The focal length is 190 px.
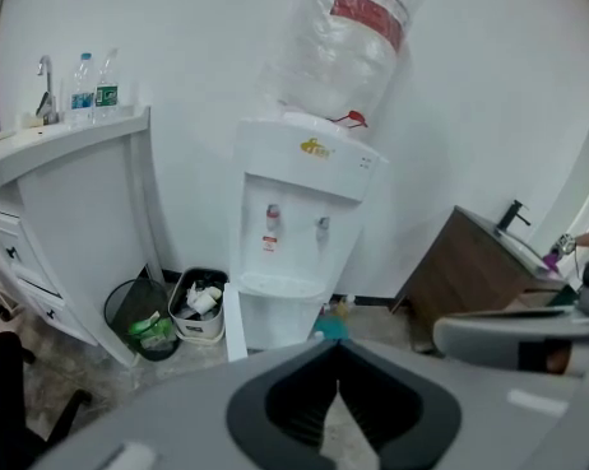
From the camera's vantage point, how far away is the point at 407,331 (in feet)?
3.00

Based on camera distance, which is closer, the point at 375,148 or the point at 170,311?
the point at 375,148

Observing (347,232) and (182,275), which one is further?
(182,275)

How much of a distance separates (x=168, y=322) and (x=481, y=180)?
4.582ft

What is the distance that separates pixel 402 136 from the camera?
51.9 centimetres

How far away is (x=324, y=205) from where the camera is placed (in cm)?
40.5

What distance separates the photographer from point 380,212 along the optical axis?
26.64 inches

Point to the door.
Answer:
(232, 324)

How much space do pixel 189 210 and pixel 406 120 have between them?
78.9cm

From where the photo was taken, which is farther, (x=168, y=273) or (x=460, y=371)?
(x=168, y=273)

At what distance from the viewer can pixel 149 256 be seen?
0.77m

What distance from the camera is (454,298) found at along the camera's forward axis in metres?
0.62

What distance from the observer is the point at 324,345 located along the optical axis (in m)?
0.09

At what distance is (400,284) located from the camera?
92.7 cm

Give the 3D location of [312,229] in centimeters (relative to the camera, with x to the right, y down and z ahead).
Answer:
(4.3, -1.2, 44.9)

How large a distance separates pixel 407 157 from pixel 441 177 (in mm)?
188

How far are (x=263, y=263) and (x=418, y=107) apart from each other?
0.66 meters

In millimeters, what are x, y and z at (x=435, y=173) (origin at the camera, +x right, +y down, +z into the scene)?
(513, -238, 582)
